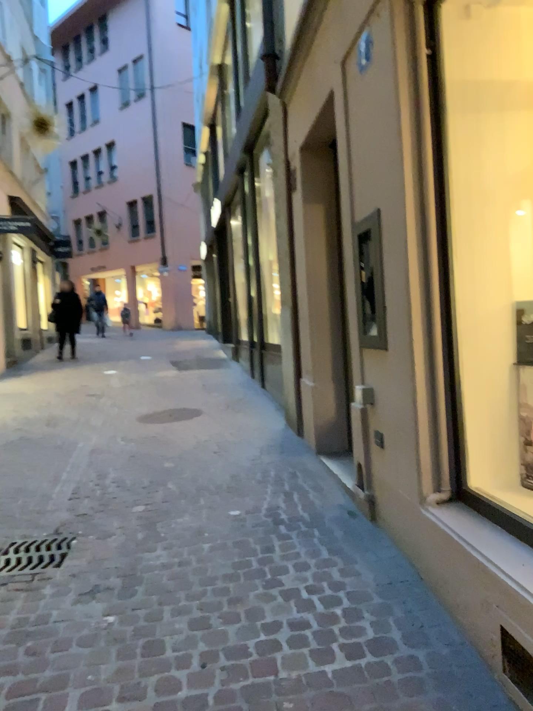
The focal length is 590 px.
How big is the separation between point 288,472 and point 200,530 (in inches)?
40.3

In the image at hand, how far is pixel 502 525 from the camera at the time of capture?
6.71 feet

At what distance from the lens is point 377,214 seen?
267 centimetres

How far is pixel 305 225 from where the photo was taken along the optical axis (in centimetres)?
452

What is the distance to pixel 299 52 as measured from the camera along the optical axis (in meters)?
3.97

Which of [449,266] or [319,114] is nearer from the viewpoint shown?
[449,266]

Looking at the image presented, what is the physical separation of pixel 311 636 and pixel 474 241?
165 centimetres

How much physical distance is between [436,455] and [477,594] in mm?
637

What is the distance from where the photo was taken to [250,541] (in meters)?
2.98

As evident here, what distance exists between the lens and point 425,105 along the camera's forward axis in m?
2.38

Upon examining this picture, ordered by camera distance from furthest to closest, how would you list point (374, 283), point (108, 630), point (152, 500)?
1. point (152, 500)
2. point (374, 283)
3. point (108, 630)

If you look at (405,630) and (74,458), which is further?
(74,458)

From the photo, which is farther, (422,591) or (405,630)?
(422,591)

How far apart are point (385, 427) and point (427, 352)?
511mm

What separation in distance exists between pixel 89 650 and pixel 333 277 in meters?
2.88

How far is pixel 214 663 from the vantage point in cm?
204

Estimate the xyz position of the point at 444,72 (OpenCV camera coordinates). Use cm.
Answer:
(72, -111, 239)

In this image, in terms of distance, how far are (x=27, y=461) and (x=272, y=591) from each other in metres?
2.94

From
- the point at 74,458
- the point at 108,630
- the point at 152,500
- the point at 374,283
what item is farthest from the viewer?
the point at 74,458

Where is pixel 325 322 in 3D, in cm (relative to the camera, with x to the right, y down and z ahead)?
(46, -20, 453)

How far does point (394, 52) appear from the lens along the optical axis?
7.84ft

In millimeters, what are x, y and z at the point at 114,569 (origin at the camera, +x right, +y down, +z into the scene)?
(-718, 1050, 2803)

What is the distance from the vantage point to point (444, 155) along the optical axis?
2398 mm
